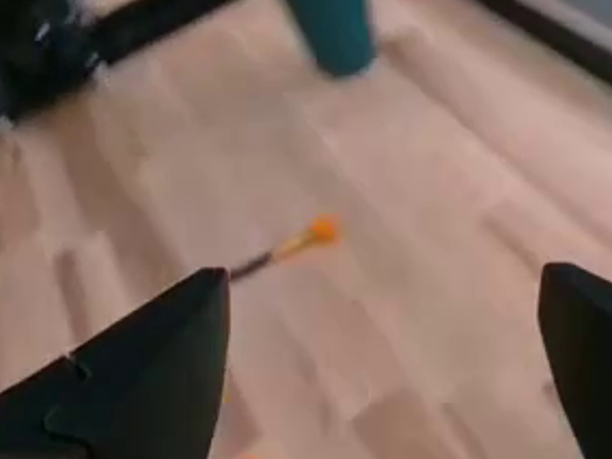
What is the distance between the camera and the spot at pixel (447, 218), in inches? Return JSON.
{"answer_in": 18}
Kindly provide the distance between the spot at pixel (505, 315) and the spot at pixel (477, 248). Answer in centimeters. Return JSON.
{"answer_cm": 5}
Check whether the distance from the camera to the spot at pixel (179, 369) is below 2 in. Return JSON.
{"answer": false}
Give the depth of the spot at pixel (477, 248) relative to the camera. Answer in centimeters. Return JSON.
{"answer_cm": 43}
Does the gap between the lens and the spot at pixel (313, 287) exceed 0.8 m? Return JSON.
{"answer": false}
